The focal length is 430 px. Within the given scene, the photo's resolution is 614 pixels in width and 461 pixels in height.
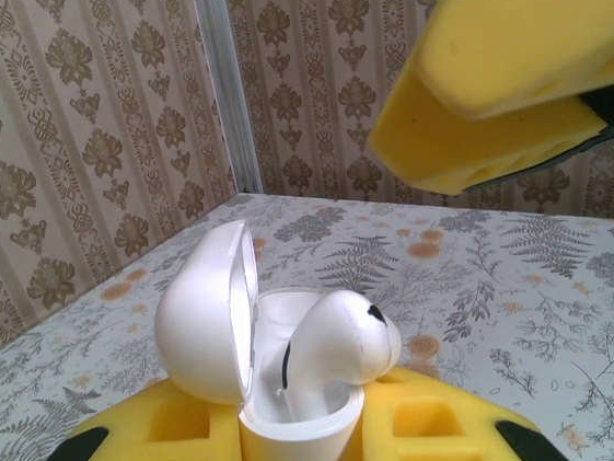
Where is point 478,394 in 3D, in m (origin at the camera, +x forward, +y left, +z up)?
(0.343, -0.136, -0.130)

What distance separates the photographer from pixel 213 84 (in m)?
0.801

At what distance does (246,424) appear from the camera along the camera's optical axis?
70mm

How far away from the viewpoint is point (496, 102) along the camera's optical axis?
0.068 meters

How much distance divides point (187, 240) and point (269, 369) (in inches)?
24.56

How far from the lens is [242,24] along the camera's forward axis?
0.752 m

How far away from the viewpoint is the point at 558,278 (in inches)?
18.11

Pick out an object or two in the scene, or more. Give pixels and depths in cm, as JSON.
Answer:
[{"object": "white charging case", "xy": [291, 427], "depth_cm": 6.9}]

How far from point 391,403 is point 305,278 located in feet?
1.499

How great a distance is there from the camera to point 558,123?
103 millimetres

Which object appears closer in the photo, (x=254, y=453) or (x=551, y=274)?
(x=254, y=453)

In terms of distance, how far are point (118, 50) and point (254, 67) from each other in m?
0.246

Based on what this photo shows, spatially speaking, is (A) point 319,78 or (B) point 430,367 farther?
(A) point 319,78

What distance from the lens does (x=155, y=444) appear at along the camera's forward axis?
6.4cm

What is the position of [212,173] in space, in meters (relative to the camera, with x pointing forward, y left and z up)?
(0.826, 0.184, 0.111)

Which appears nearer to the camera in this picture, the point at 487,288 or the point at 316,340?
the point at 316,340

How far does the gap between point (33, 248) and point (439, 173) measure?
0.595m

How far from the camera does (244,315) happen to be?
0.081 m
